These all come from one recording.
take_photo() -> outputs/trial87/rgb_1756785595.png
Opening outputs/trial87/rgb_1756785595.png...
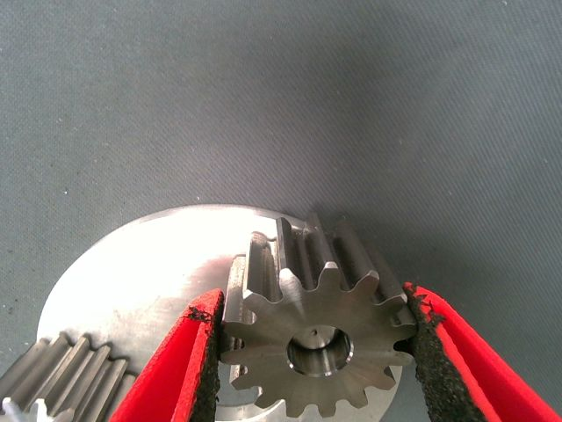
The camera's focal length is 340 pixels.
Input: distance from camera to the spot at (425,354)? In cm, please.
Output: 7.8 cm.
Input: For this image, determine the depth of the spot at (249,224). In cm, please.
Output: 10.8 cm.
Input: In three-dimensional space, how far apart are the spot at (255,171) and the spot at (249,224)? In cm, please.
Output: 1.7 cm.
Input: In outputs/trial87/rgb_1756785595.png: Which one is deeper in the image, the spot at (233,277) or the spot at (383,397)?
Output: The spot at (383,397).
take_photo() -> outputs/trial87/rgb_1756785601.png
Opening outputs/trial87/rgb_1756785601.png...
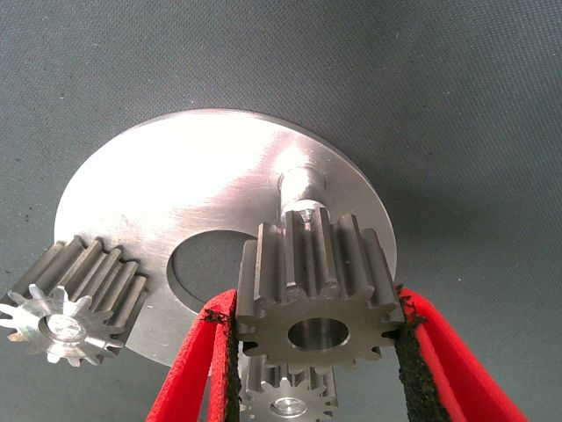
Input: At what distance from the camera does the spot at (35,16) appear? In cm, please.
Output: 9.6 cm.
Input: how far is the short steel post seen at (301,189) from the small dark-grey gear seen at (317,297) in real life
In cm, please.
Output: 4.1 cm.
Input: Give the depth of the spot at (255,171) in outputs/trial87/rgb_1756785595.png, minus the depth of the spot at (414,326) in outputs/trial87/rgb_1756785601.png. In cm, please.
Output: 3.1 cm.
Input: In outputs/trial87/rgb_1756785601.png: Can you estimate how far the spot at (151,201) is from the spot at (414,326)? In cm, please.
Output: 9.4 cm.
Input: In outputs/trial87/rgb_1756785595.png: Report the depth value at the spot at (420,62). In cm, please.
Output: 10.2 cm.
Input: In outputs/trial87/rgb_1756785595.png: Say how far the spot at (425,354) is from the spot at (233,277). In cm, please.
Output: 5.1 cm.
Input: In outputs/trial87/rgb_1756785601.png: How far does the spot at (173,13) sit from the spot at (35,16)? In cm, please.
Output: 3.9 cm.
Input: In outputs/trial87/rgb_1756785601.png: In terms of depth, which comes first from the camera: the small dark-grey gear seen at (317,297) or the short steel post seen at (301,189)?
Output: The small dark-grey gear.
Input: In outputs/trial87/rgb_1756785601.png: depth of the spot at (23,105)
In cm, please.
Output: 10.8 cm.
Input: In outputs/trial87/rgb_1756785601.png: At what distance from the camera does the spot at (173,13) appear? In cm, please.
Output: 9.7 cm.
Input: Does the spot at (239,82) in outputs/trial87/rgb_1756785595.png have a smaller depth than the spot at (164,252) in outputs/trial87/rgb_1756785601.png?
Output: Yes.
